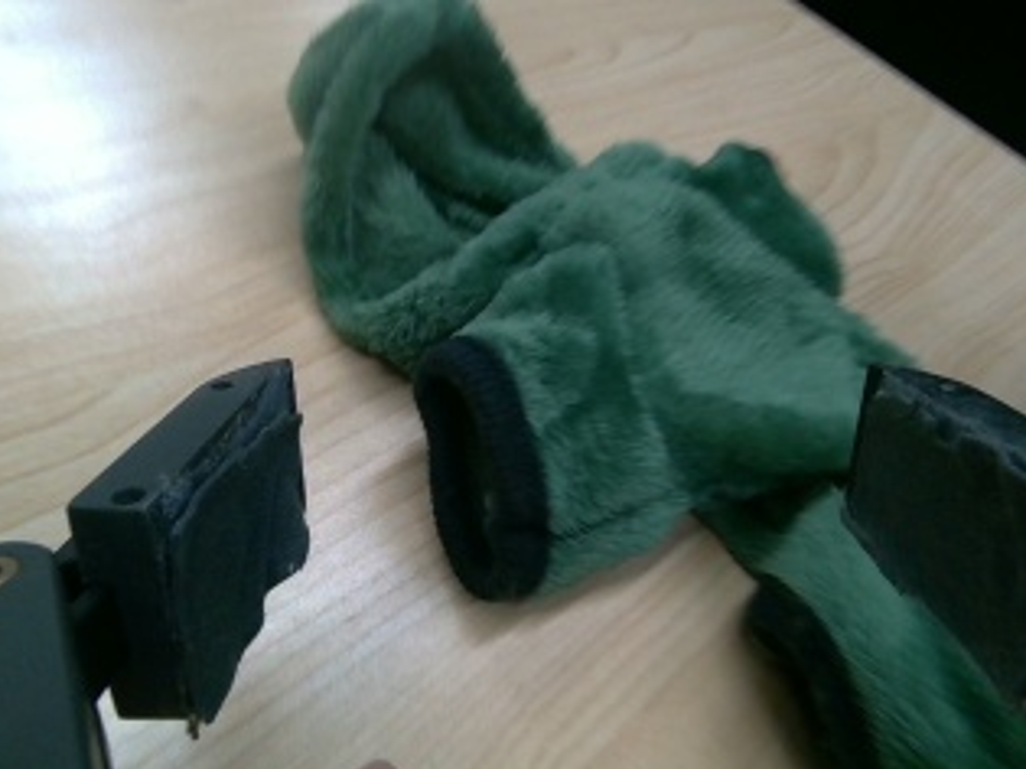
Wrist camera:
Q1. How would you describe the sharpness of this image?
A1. The image is somewhat soft and blurry, with little fine detail.

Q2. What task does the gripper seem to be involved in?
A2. It seems to be reaching to pick up or handle a small fuzzy garment lying on a table.

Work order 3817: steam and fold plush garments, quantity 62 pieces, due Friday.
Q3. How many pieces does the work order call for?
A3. The work order calls for 62 pieces.

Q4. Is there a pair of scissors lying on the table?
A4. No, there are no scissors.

Q5. Next: overall length of the dark-edged cuff at pixel 480,474. In centimeters, please. Leave out the unit.
A5. 5.4

Q6. Along the viewing direction, how far away is the dark-edged cuff at pixel 480,474, in centimeters? Leave out the unit.
A6. 14.9

